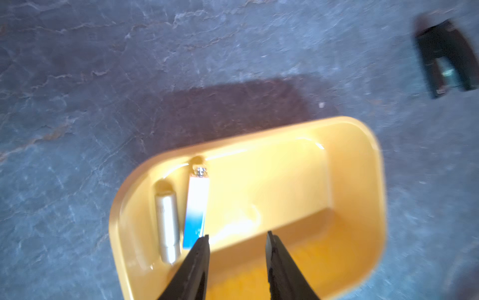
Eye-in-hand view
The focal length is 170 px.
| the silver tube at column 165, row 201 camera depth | 16 centimeters |
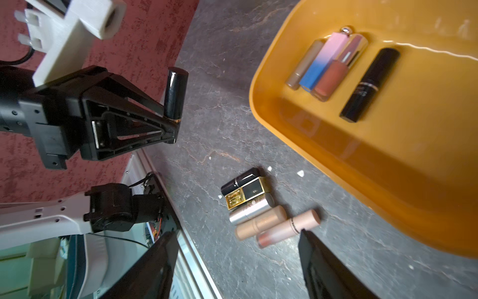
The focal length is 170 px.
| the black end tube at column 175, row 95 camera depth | 17 centimeters |
